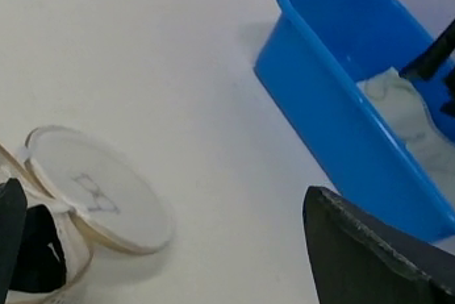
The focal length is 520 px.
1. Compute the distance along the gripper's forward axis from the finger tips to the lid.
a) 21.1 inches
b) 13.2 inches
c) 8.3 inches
c
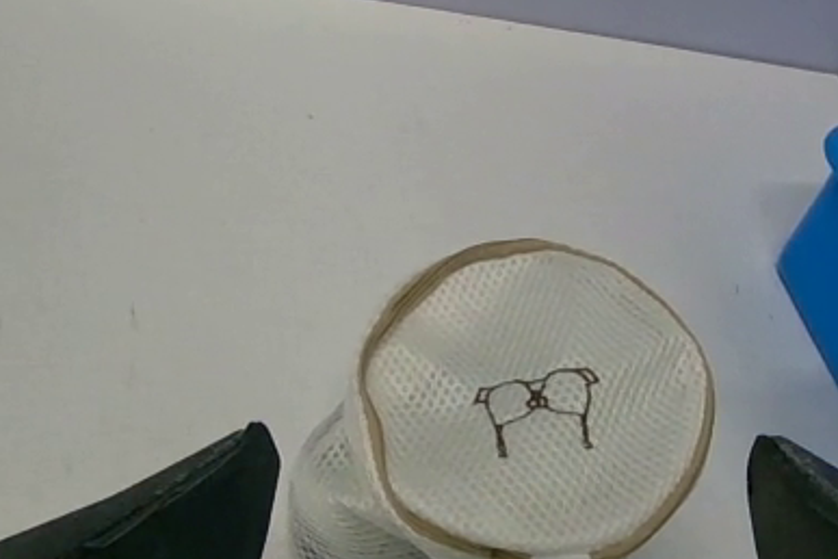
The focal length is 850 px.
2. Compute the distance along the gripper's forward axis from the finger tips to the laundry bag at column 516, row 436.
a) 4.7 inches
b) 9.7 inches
a
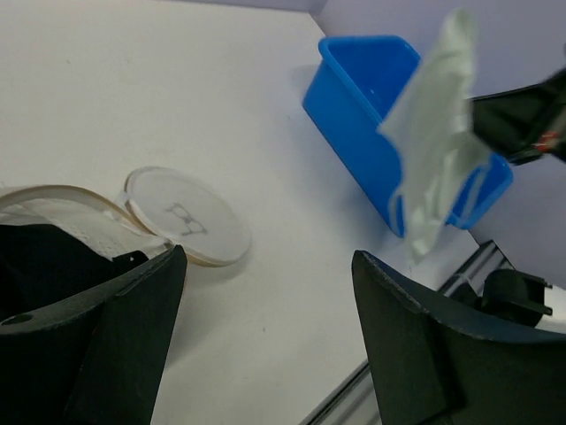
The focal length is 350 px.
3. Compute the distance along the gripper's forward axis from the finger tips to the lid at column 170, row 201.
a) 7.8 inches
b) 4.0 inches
a
